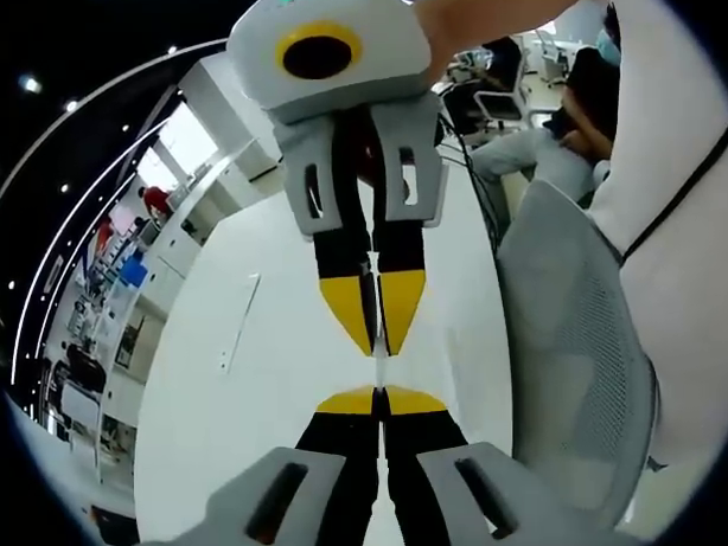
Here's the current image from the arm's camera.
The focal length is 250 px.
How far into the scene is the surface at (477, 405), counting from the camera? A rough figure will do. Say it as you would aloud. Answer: Two hundred seventy-three millimetres
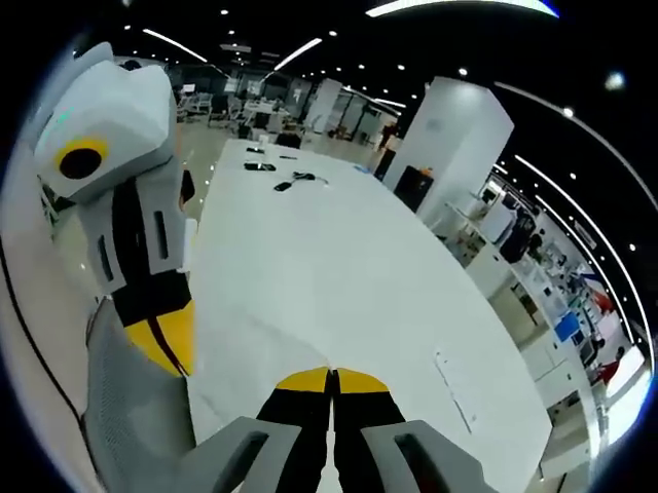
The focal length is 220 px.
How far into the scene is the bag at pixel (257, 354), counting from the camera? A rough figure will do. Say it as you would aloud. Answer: Three hundred sixty-six millimetres
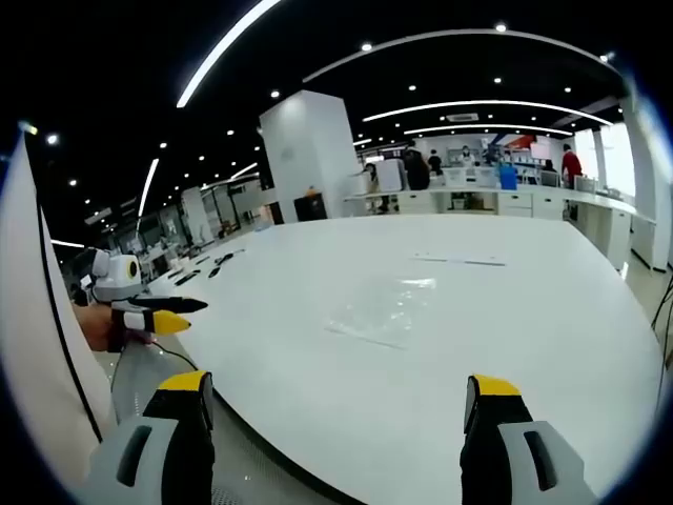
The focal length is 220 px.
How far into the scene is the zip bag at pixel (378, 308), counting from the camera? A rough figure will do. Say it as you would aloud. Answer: Four hundred forty millimetres
